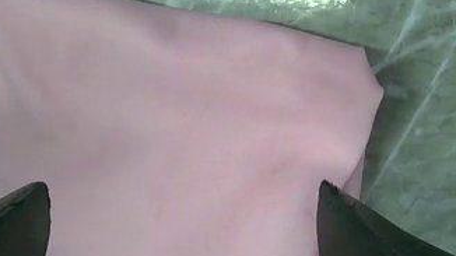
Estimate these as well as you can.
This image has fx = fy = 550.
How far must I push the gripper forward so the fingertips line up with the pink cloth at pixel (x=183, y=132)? 7.4 cm or so.
